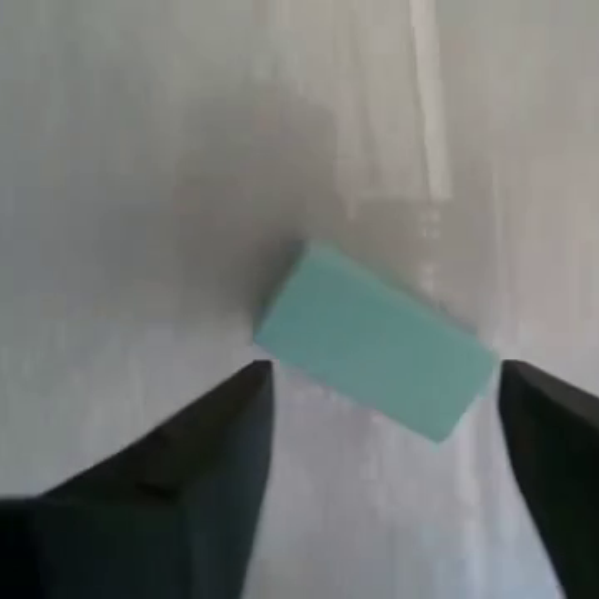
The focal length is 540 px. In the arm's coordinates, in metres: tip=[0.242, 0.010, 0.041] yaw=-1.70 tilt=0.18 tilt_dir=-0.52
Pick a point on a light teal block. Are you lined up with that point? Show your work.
Light teal block: at (330, 316)
Where the gripper would land: (354, 327)
Error right in the image ≈ -0.009 m
Error up in the image ≈ 0.006 m
Image right, in the arm's axes = (cos(yaw), sin(yaw)) = (cos(-1.70), sin(-1.70)) = (-0.129, -0.992)
Image up, in the arm's axes = (-sin(yaw), cos(yaw)) = (0.992, -0.129)
Move = error right × image right + error up × image up = -0.009 × (-0.129, -0.992) + 0.006 × (0.992, -0.129) = (0.007, 0.008) m
Target = tip + move = (0.242, 0.010) + (0.007, 0.008) = (0.249, 0.018) m
Distance to move = √(0.007² + 0.008²) = 0.011 m
Lined up (within 0.02 m)? 0.011 < 0.02, so yes
